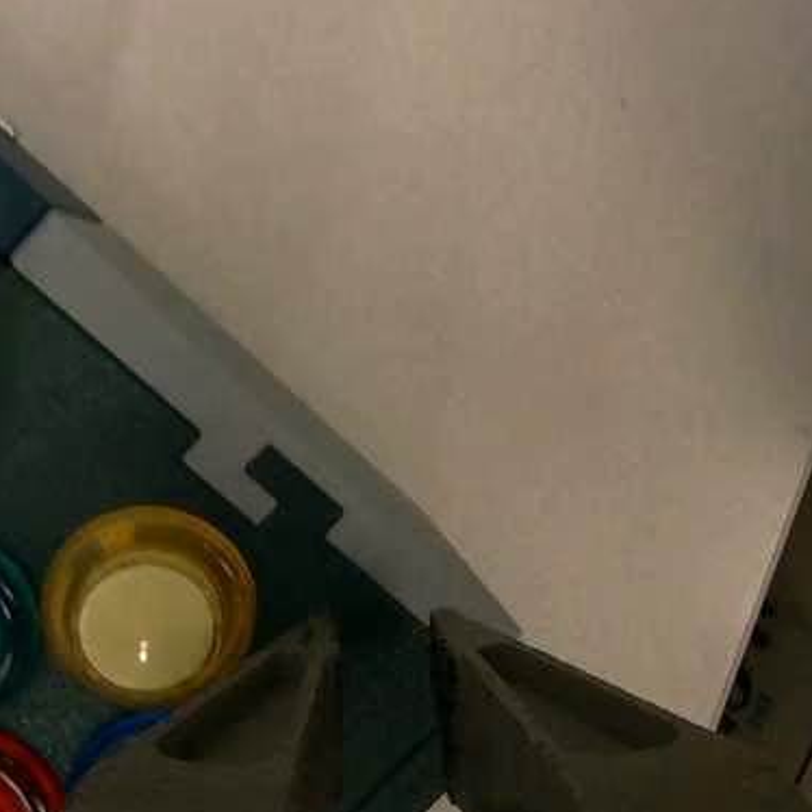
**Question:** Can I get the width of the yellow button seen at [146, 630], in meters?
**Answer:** ~0.032 meters

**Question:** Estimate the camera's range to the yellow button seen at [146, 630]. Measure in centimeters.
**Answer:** ~14.1 centimeters

